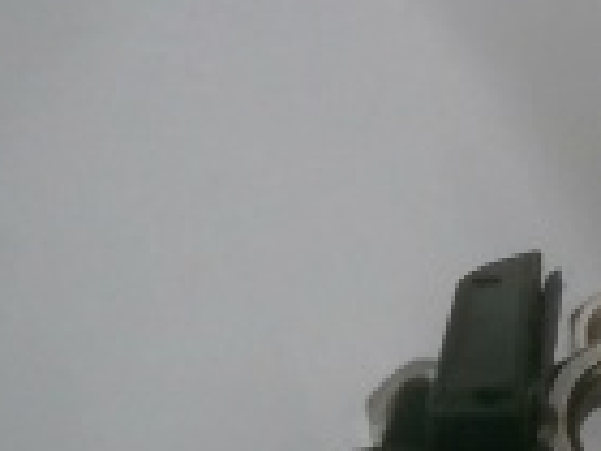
Input: Estimate how far from the lens the point at 109,6 is.
A. 10 inches B. 5 inches C. 15 inches D. 7 inches
Output: A. 10 inches
Input: the depth at the point at 427,143?
A. 29 inches B. 15 inches C. 4 inches D. 8 inches
Output: D. 8 inches
Input: What is the true 3D distance from the point at 27,337 to the point at 289,410?
Output: 2 inches
Input: The point at 212,448 is how far from the camera?
A. 27 inches B. 52 inches C. 7 inches D. 14 inches
Output: C. 7 inches
